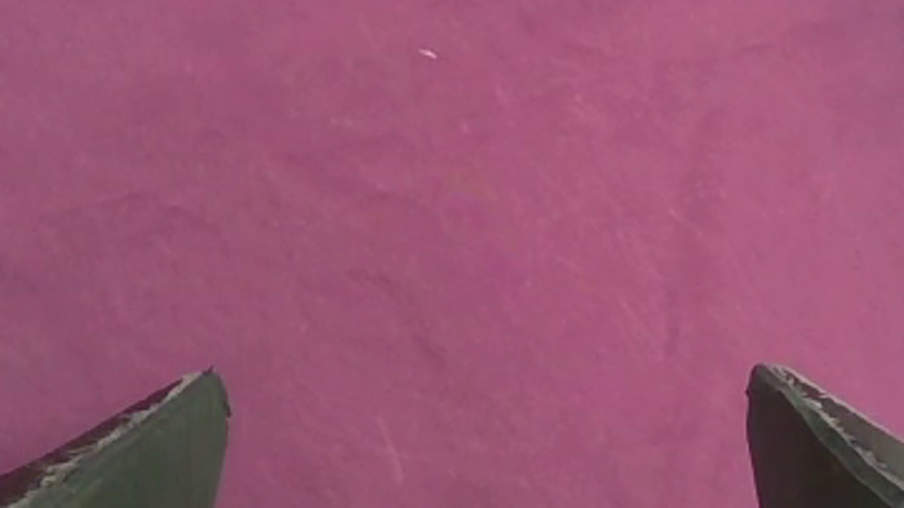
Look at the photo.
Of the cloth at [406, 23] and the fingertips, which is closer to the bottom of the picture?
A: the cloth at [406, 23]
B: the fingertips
B
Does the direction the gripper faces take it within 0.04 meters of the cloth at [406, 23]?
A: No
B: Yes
A
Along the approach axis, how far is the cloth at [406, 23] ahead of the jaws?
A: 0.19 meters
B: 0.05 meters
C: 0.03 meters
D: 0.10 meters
A
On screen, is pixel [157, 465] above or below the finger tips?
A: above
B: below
B
